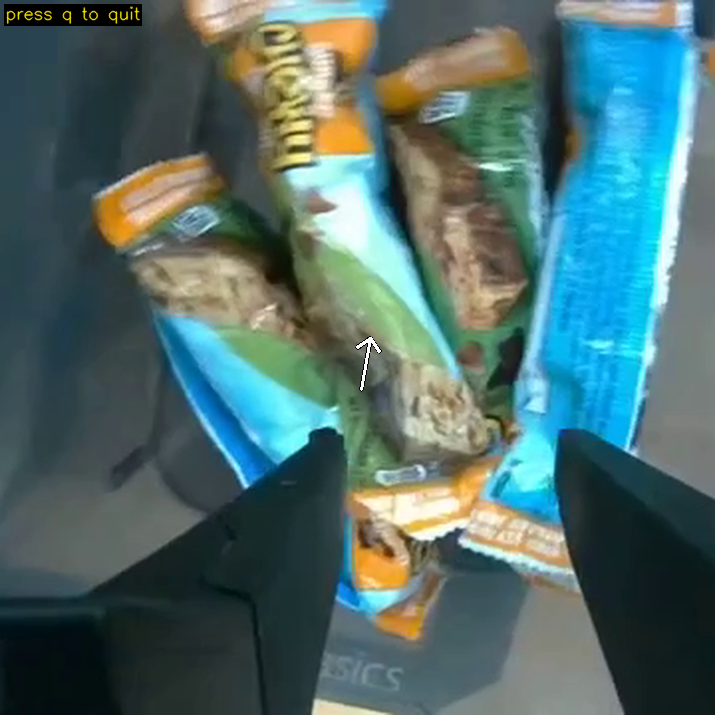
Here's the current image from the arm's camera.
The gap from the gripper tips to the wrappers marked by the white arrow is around 1.7 inches.
